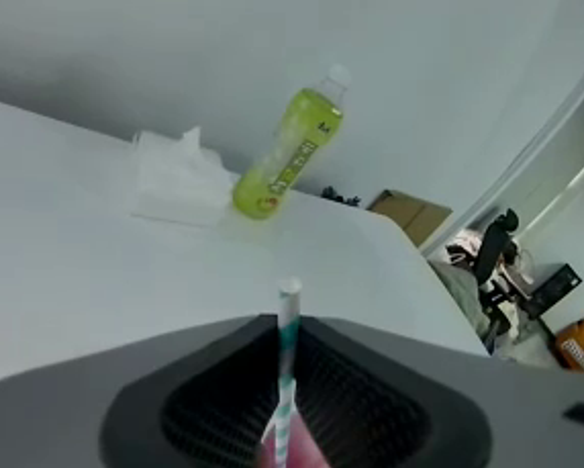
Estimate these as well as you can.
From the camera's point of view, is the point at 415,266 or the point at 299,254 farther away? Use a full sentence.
In this photo, of the point at 299,254 and the point at 415,266, the more distant one is the point at 415,266.
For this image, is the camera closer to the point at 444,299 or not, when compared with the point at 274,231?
no
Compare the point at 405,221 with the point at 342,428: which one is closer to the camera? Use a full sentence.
Comparing the point at 405,221 and the point at 342,428, the smaller distance from the camera belongs to the point at 342,428.
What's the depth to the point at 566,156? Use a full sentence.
Along the camera's viewing axis, the point at 566,156 is 246.6 cm out.
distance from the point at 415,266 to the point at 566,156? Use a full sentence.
The straight-line distance between the point at 415,266 and the point at 566,156 is 324.5 cm.
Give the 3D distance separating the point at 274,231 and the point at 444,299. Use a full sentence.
Taking depth into account, the point at 274,231 and the point at 444,299 are 38.1 cm apart.
